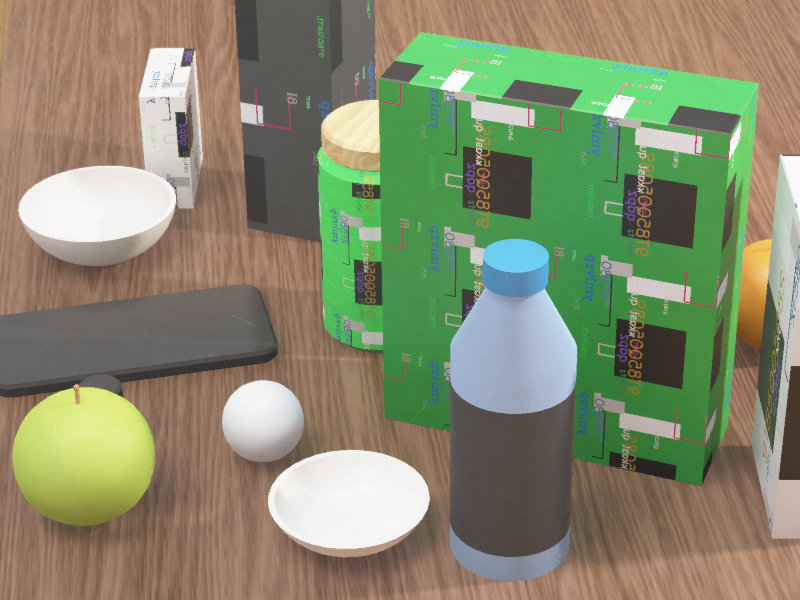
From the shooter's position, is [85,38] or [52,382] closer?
[52,382]

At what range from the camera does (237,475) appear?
3.491 feet

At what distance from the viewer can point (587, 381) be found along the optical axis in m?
1.04

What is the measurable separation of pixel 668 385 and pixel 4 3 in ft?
7.34

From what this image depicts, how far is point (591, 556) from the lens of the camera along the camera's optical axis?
100.4 cm

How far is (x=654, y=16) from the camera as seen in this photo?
1.55 metres

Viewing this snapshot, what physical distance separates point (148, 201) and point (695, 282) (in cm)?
42.1

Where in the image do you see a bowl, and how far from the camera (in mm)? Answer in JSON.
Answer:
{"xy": [98, 213], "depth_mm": 1287}

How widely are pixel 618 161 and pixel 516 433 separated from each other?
14.0 cm

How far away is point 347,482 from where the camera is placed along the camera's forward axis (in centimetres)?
104.4

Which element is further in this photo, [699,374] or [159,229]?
[159,229]

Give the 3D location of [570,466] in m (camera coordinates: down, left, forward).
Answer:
(0.080, -0.082, 0.977)

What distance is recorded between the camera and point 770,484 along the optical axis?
1.02 metres

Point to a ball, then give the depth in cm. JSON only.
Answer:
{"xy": [262, 421], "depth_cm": 104.7}

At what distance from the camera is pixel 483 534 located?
0.98 m

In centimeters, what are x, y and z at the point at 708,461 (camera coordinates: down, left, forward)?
(8.4, -16.0, 105.7)

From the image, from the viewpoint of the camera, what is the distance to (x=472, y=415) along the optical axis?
3.105 ft

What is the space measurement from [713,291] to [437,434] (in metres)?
0.18

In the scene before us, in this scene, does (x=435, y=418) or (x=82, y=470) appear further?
(x=435, y=418)
